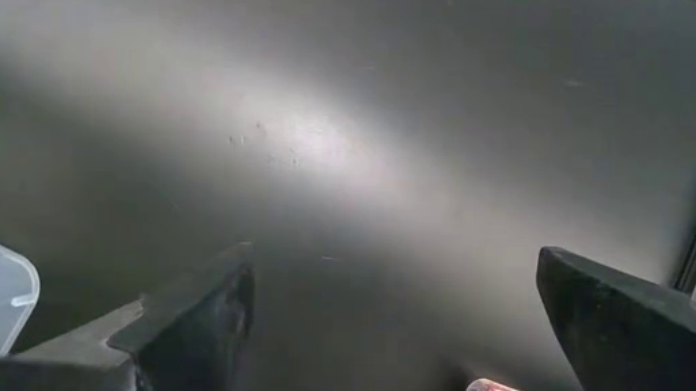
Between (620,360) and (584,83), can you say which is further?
(584,83)

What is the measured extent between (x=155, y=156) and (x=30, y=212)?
0.089 metres

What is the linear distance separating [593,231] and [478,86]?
0.133m

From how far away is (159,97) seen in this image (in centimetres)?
31.0

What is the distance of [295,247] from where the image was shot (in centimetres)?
30.2

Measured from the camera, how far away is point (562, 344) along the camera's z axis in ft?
0.314

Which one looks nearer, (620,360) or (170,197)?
(620,360)

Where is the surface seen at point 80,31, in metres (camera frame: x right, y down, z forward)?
(-0.189, -0.116, 0.314)

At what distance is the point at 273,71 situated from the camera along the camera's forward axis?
0.314 meters

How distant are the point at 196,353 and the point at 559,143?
30.4cm

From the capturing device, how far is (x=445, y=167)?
0.310 metres

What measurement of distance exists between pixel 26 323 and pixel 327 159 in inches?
8.85

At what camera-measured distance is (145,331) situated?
0.211 ft

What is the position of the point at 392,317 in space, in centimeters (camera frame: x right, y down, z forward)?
(3.1, 8.2, 29.9)

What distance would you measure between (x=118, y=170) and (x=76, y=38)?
10.0 centimetres

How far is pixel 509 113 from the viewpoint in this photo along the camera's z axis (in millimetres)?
314

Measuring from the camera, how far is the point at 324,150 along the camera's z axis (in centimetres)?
30.9

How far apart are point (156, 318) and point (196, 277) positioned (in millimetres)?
18

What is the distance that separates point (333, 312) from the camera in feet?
0.980

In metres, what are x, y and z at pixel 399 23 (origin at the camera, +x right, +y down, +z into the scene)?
(0.038, -0.126, 0.319)

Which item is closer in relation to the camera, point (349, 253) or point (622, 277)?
point (622, 277)
